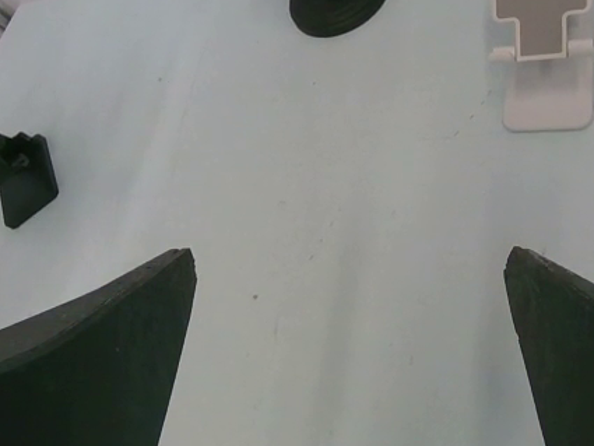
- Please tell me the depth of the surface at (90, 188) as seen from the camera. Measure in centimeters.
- 62.2cm
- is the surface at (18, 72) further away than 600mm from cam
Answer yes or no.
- yes
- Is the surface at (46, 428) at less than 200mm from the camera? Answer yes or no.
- yes
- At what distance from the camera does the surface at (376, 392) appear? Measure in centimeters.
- 38.2cm
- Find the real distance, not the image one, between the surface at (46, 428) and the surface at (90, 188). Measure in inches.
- 22.6in
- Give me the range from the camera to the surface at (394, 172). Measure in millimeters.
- 451mm
